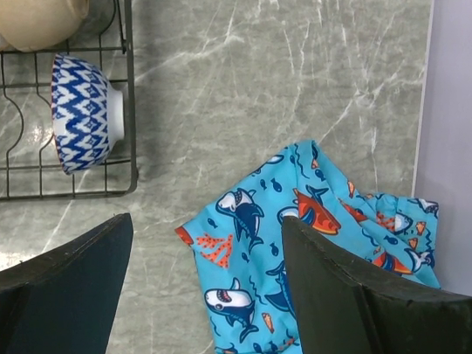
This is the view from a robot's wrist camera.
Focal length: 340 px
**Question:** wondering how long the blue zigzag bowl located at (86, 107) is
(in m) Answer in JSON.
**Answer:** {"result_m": 0.098}

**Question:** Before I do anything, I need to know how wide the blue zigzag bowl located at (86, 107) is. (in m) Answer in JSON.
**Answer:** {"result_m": 0.064}

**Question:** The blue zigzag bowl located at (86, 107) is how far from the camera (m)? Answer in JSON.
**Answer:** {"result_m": 0.295}

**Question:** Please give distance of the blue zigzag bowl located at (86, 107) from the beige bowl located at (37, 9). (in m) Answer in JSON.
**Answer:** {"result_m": 0.104}

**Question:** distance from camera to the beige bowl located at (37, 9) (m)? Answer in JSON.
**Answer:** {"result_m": 0.306}

